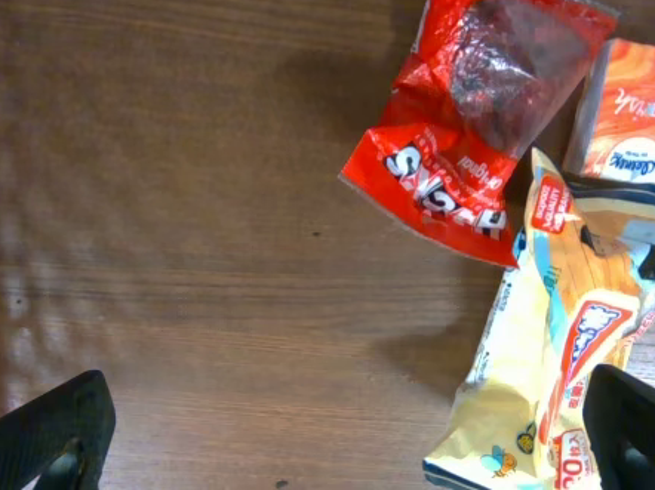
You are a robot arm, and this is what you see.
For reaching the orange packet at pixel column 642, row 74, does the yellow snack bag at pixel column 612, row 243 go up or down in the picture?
up
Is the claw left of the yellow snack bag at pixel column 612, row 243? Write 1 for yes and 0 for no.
1
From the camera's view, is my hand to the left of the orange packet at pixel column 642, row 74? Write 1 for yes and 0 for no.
1
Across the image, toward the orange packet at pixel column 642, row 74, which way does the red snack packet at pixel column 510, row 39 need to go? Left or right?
right
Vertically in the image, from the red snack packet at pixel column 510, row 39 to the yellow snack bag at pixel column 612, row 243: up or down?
down
